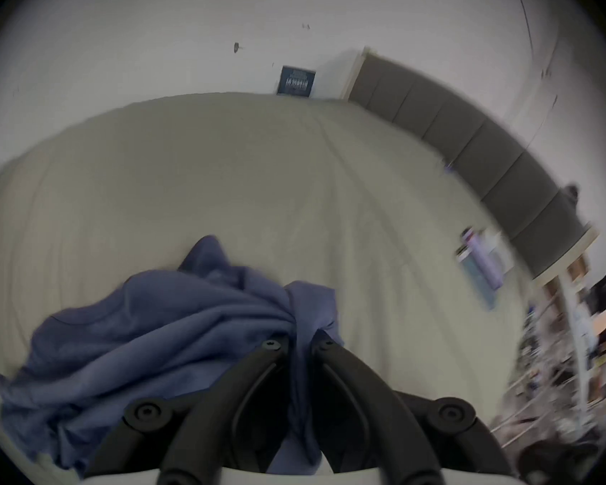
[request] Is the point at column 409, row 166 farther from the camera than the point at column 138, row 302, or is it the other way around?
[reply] point at column 409, row 166
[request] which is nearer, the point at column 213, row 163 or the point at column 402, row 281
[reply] point at column 402, row 281
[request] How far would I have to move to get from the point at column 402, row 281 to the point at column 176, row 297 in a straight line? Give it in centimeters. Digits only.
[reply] 22
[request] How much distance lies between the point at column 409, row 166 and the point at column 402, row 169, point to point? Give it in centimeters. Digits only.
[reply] 4
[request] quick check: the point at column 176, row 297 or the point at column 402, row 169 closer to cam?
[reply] point at column 176, row 297
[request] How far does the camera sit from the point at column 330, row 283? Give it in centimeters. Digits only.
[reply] 19
